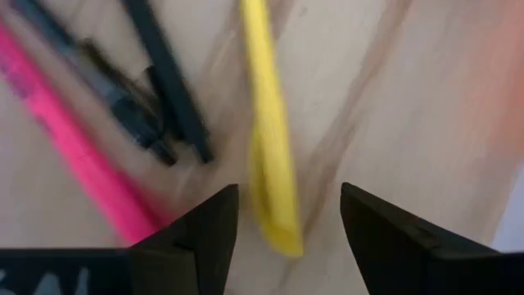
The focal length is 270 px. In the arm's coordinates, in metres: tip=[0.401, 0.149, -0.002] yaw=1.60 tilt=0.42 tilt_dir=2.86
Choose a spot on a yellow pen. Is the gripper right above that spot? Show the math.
Yellow pen: pixel (266, 130)
Spot straight below the gripper: (288, 193)
Offset right in the picture ≈ -0.011 m
Offset up in the picture ≈ 0.024 m
Picture right, in the arm's axes = (cos(yaw), sin(yaw)) = (cos(1.60), sin(1.60)) = (-0.029, 1.000)
Picture up, in the arm's axes = (-sin(yaw), cos(yaw)) = (-1.000, -0.029)
Move = offset right × picture right + offset up × picture up = -0.011 × (-0.029, 1.000) + 0.024 × (-1.000, -0.029) = (-0.024, -0.012) m
Target = tip + move = (0.401, 0.149) + (-0.024, -0.012) = (0.377, 0.137) m
Distance to move = √((-0.024)² + (-0.012)²) = 0.027 m
Lined up (within 0.02 m)? 0.027 ≥ 0.02, so no
